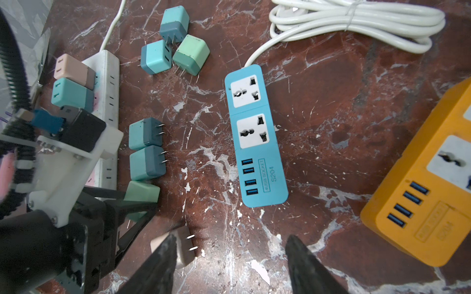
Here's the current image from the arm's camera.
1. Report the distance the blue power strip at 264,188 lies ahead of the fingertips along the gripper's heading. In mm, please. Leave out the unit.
79
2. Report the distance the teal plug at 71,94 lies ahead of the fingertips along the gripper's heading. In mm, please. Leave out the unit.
211
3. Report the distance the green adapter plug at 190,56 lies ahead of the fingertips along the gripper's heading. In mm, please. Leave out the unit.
219
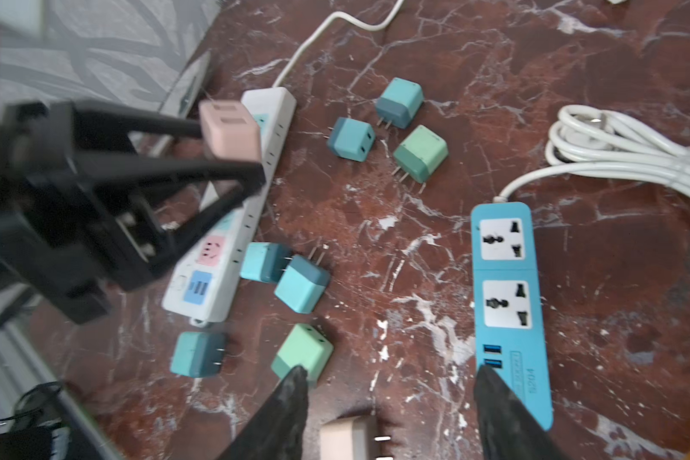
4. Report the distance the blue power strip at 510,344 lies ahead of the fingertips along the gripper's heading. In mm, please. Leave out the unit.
93
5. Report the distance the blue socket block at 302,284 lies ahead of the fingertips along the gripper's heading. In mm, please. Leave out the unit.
174
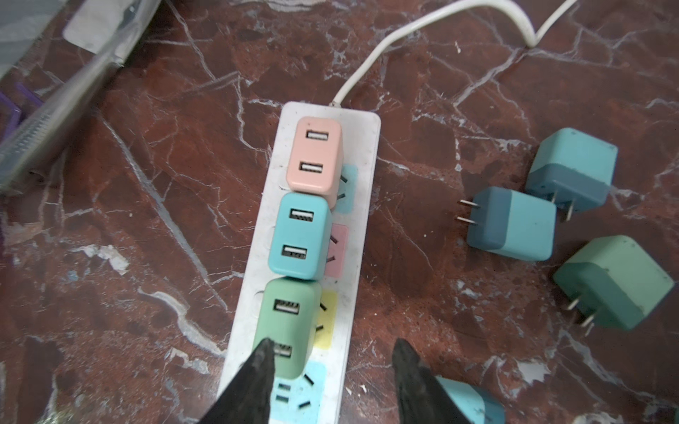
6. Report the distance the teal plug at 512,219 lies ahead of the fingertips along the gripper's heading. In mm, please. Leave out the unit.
85
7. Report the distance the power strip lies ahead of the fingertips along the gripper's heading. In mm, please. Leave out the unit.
22
